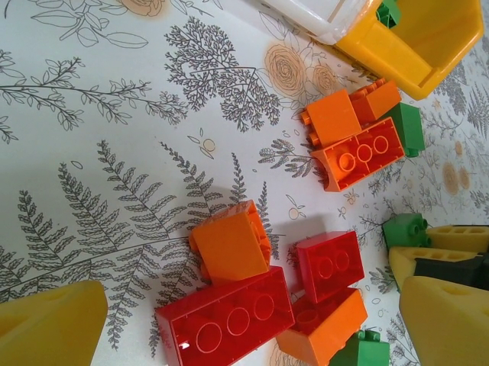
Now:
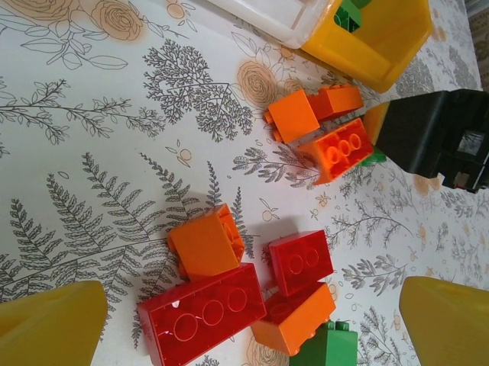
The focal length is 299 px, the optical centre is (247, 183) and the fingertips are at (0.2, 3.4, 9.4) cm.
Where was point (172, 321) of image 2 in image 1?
[194, 330]
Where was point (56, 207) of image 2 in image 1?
[69, 200]
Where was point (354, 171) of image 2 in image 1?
[384, 168]
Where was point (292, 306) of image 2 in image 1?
[320, 314]
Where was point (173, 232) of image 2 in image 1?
[196, 231]
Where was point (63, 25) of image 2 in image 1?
out of view
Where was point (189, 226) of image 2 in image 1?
[213, 225]
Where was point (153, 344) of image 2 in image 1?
[173, 353]
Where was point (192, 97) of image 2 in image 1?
[216, 82]
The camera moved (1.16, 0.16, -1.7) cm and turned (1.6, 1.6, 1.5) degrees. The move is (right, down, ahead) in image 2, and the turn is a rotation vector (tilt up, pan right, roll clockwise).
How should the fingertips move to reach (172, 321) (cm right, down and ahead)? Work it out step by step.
Same point in image 1: (194, 330)
Lens distortion: small
Corrected for the turn = (194, 330) rotated by (-1.6, -1.6, -1.5) degrees = (189, 343)
Shift in y = 343 - 321 = 22 px
Pixels from centre = 343 - 183 = 160 px
Depth = (focal length * move down - pixels from centre * move ahead) / shift = (299 * 0.16 - 160 * (-1.7)) / 22 = (47.84 - (-272)) / 22 = 319.84 / 22 = 14.5 cm
Right of the camera = (x - centre x) * depth / focal length = (172 - 247) * 14.5 / 299 = -3.6 cm
Down from the camera = (y - centre y) * depth / focal length = (321 - 183) * 14.5 / 299 = 6.7 cm
From the fingertips = (right, down, depth) - fingertips = (-3.6, 6.7, 14.5) - (0.2, 3.4, 9.4) = (-3.8, 3.3, 5.1) cm
Is that point where the fingertips would close? no
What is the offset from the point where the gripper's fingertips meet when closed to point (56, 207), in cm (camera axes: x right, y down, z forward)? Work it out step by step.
Same point in image 1: (69, 200)
Lens distortion: small
Corrected for the turn = (69, 200) rotated by (-1.6, -1.6, -1.5) degrees = (58, 214)
Shift in y = 214 - 207 = 7 px, too small to triangulate
Estimated depth ~ 14.2 cm
Right of the camera = (x - centre x) * depth / focal length = (56 - 247) * 14.2 / 299 = -9.1 cm
Down from the camera = (y - centre y) * depth / focal length = (207 - 183) * 14.2 / 299 = 1.1 cm
From the fingertips = (right, down, depth) - fingertips = (-9.1, 1.1, 14.2) - (0.2, 3.4, 9.4) = (-9.3, -2.3, 4.8) cm
Is that point where the fingertips would close? no
